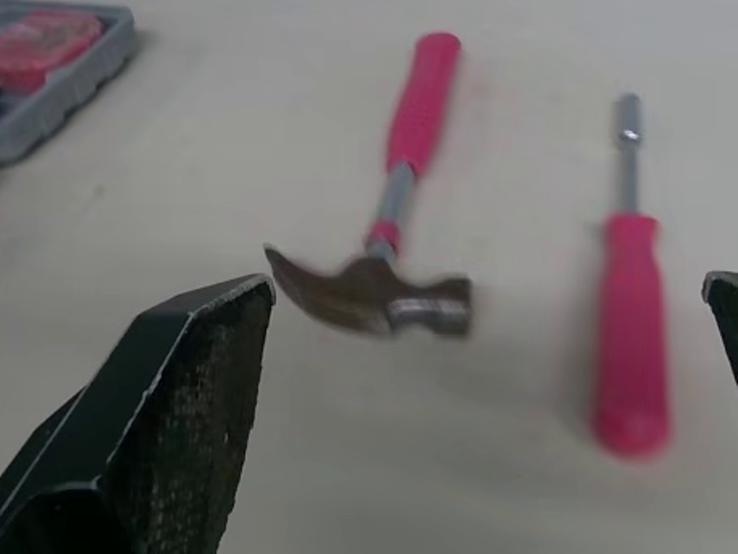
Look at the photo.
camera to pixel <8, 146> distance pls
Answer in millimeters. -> About 278 millimeters.
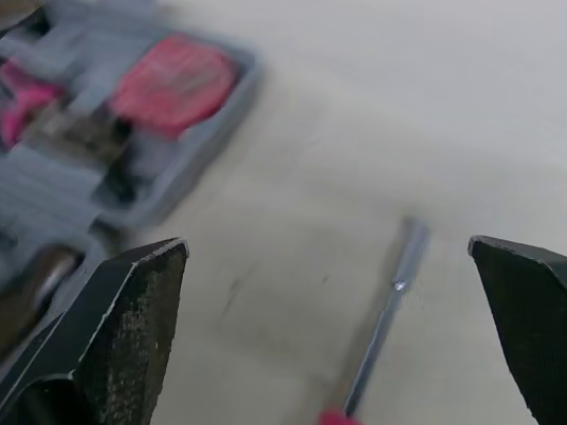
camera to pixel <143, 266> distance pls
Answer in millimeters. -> About 74 millimeters.
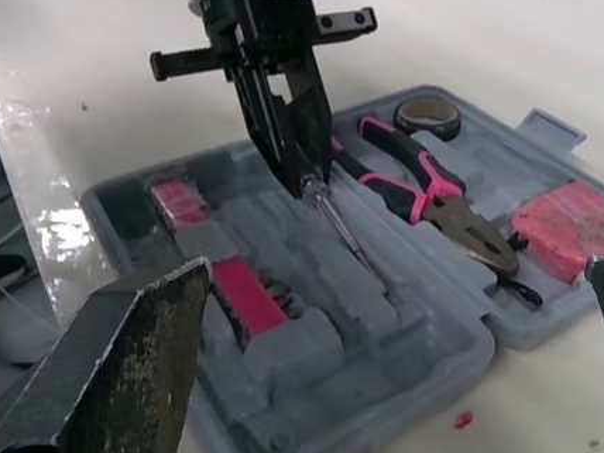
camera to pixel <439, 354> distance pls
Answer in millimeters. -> About 226 millimeters.
